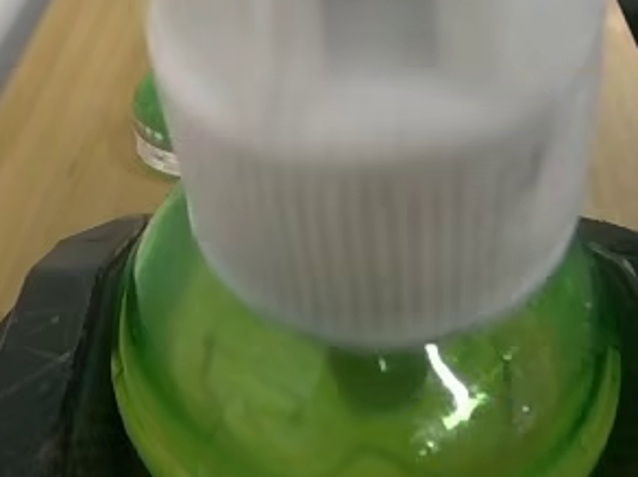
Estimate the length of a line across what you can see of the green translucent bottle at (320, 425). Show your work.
True span ≈ 3.8 cm
Edges: (117, 397), (594, 464)
Span in the image = √((594 - 117)² + (464 - 397)²) = 482 px
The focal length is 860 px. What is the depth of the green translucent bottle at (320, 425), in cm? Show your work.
Depth = focal length × true span / span in the image = 860 × 3.8 / 482 = 6.8 cm
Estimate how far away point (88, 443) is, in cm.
6.2
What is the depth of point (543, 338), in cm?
6.5
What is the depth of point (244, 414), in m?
0.063
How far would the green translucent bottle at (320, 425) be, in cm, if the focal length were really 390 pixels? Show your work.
Depth = focal length × true span / span in the image = 390 × 3.8 / 482 = 3.1 cm
